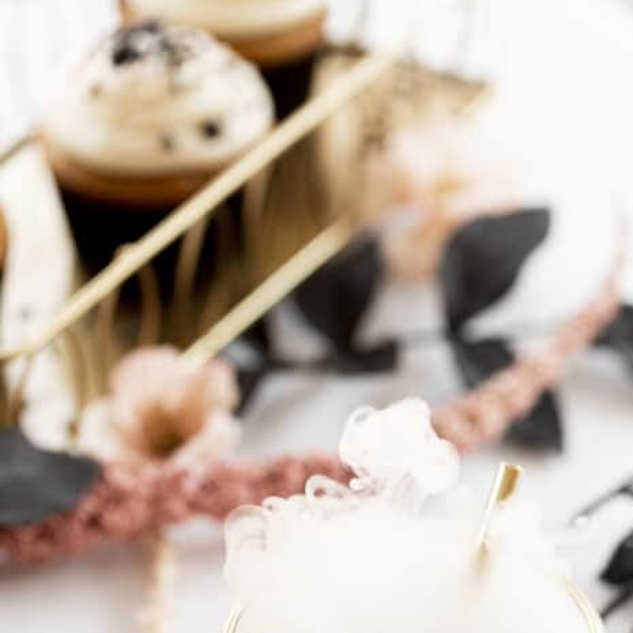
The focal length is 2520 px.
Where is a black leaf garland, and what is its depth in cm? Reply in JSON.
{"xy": [463, 300], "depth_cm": 74.8}
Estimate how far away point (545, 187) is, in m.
0.84
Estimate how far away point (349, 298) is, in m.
0.76
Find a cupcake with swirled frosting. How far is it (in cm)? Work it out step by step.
Position in the image: (149, 127)
Endpoints: (67, 211), (229, 49)
Span in the image = √((229 - 67)² + (211 - 49)²) = 229 px
Actual span ≈ 6.5 cm
Distance from the camera = focal length × actual span / span in the image = 2520 × 6.5 / 229 = 71.5 cm
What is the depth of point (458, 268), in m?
0.75
